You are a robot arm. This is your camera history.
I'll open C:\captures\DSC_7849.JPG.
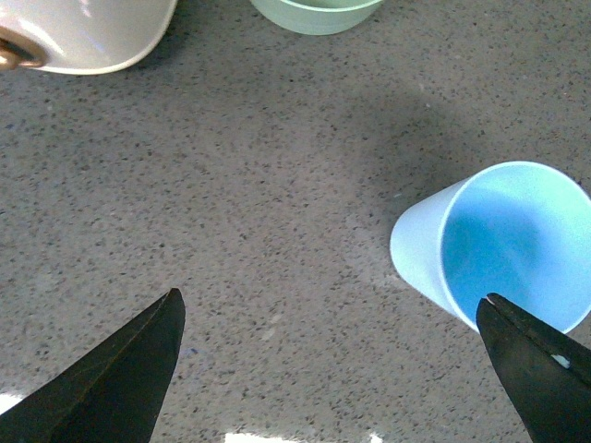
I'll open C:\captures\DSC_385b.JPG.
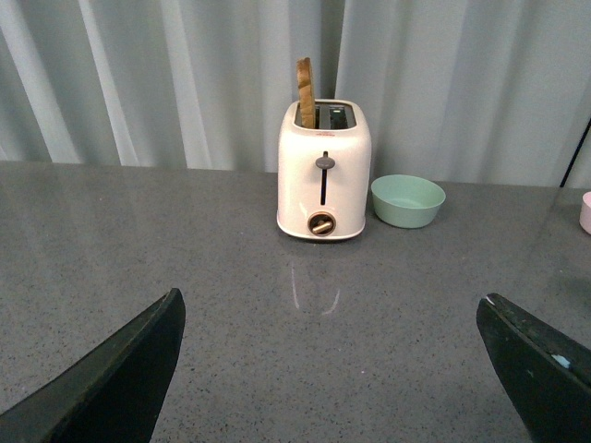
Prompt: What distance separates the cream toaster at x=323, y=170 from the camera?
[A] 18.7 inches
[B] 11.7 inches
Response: A

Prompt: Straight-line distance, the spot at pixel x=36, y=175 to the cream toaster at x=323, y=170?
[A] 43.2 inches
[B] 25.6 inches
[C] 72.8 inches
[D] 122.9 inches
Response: B

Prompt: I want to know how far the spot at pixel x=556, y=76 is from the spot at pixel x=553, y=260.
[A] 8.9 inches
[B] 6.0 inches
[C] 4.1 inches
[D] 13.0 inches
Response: D

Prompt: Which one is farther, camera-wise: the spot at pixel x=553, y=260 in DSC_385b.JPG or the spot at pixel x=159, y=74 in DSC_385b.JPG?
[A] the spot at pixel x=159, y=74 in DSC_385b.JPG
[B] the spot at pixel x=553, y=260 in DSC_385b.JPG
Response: A

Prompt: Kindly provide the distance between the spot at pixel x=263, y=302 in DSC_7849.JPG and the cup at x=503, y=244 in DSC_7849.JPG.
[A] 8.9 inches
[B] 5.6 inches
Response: B

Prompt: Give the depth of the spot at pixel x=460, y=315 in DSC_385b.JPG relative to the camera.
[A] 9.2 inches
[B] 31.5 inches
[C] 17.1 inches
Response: C

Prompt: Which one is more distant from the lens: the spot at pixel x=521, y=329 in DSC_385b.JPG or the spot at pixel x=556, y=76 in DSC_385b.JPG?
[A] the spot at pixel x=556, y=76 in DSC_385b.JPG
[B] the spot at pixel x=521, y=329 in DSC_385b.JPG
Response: A

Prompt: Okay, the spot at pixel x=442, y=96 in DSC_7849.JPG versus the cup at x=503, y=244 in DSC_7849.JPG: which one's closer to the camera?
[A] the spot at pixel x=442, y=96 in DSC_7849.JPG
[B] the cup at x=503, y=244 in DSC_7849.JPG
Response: B

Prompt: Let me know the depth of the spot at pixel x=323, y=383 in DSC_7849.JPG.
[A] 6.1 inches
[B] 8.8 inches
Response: B

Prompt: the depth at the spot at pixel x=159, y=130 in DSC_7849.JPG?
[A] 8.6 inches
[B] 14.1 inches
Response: A

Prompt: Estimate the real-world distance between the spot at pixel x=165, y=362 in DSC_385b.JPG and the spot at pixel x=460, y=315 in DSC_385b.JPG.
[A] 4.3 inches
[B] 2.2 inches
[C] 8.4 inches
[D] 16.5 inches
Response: D

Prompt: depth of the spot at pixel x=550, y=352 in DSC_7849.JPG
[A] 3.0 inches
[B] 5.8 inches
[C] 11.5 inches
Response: A

